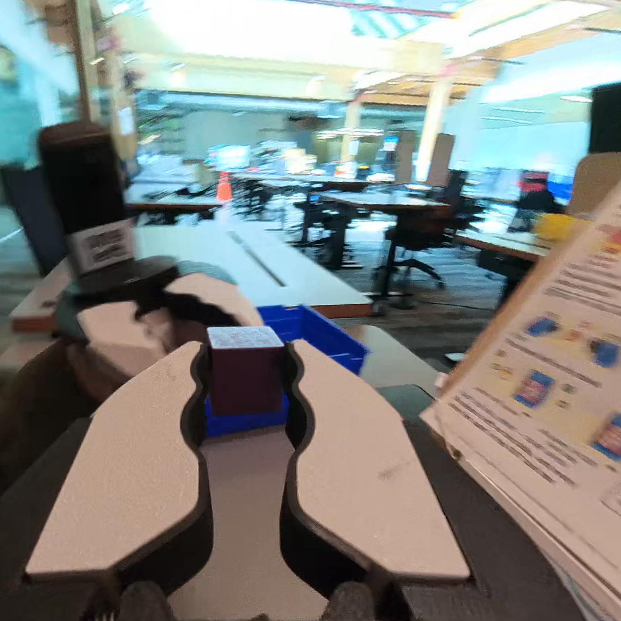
range point x=64, y=226 to the cube located at x=244, y=372 (centimetres) ... 17.2
distance from camera to the cube located at x=244, y=372 (centimetres) ... 13.3
point x=588, y=527 z distance from camera (centimetres) ... 26.9
closer to viewer point x=328, y=281 vs point x=470, y=458 ... point x=470, y=458
